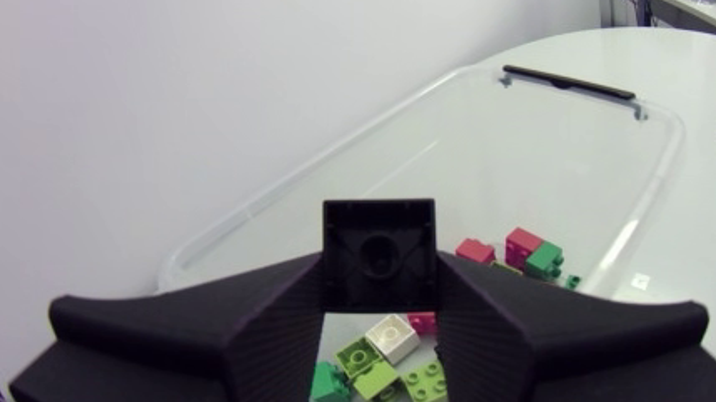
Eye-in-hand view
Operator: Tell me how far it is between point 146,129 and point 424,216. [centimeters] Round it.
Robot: I get 43 centimeters.
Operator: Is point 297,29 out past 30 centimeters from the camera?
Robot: Yes.
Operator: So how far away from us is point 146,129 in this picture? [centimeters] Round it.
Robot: 42 centimeters or so.
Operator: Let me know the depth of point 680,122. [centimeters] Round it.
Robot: Depth: 15 centimeters.
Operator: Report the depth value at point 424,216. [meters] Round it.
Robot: Close to 0.10 meters.
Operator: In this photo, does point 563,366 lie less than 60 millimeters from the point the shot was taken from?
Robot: Yes.
